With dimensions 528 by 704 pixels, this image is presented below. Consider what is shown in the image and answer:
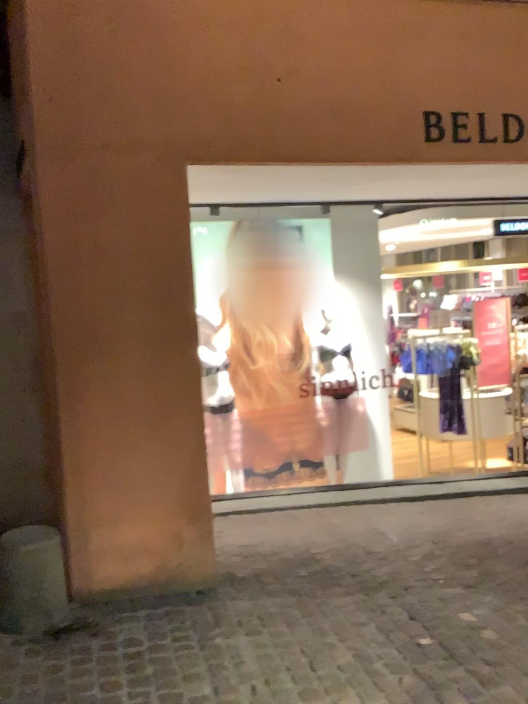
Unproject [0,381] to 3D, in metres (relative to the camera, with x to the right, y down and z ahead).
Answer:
(-1.64, 0.18, 4.72)

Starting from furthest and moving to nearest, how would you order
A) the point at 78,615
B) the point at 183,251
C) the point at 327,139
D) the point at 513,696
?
the point at 327,139
the point at 183,251
the point at 78,615
the point at 513,696

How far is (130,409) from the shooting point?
3774 millimetres

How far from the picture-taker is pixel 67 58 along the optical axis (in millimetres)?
3598

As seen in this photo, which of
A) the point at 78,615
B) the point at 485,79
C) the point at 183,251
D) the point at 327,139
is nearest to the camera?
the point at 78,615

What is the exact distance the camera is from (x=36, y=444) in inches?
189

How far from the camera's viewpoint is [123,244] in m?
3.72

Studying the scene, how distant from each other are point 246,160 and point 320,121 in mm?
492

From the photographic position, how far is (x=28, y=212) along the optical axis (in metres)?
3.68

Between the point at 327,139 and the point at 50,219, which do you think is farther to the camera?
the point at 327,139

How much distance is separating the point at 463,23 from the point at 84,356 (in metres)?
2.92

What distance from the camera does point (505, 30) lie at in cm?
446

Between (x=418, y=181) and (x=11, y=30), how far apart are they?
2449 millimetres

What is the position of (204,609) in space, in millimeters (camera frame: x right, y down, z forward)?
(-285, 1234, 3625)

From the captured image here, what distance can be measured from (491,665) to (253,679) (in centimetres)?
100

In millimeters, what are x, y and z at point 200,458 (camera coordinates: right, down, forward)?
(-329, 556, 3937)

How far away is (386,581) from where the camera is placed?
4.04 metres

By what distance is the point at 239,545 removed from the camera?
14.9 feet

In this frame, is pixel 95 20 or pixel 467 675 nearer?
pixel 467 675

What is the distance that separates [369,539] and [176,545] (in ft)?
4.66

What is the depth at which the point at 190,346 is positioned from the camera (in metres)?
3.87

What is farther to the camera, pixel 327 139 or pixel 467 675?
pixel 327 139

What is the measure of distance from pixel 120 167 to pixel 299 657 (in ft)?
7.93
